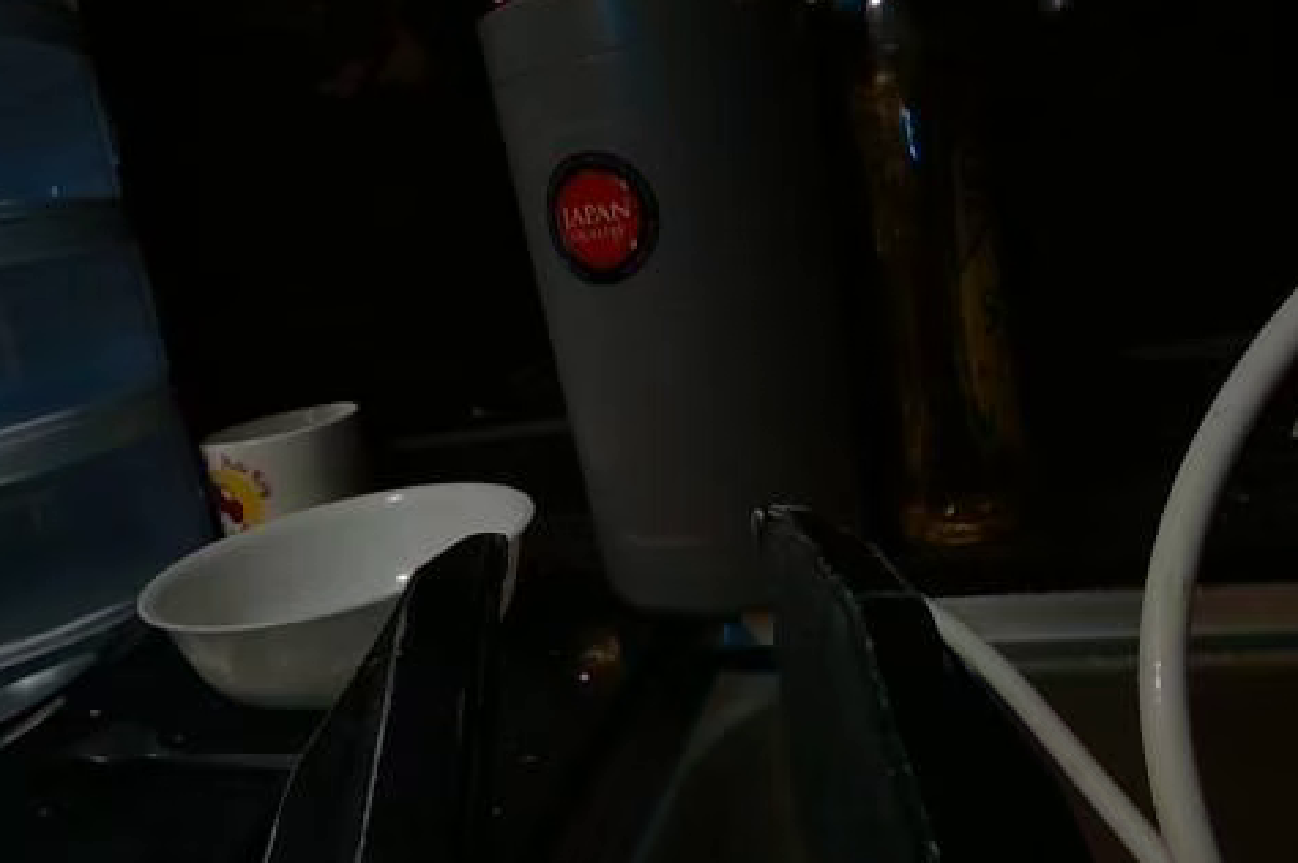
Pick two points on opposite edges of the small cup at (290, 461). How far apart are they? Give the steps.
Real span ≈ 7.7 cm
Edges: (218, 485), (358, 439)
Apparent span = √((358 − 218)² + (485 − 439)²) = 147 px
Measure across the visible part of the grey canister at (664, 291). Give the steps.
Real span ≈ 11.7 cm
Edges: (546, 320), (836, 251)
Apparent span = √((836 − 546)² + (320 − 251)²) = 298 px
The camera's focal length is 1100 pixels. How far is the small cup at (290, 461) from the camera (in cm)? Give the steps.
Depth = focal length × real span ÷ apparent span = 1100 × 7.7 ÷ 147 = 57.6 cm
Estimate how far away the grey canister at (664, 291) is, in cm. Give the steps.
Depth = focal length × real span ÷ apparent span = 1100 × 11.7 ÷ 298 = 43.2 cm
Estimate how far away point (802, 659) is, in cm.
9.5
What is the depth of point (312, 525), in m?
0.517
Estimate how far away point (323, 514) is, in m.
0.522
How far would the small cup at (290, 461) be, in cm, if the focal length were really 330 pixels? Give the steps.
Depth = focal length × real span ÷ apparent span = 330 × 7.7 ÷ 147 = 17.3 cm
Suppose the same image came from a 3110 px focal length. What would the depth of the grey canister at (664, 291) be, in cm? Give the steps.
Depth = focal length × real span ÷ apparent span = 3110 × 11.7 ÷ 298 = 122.1 cm
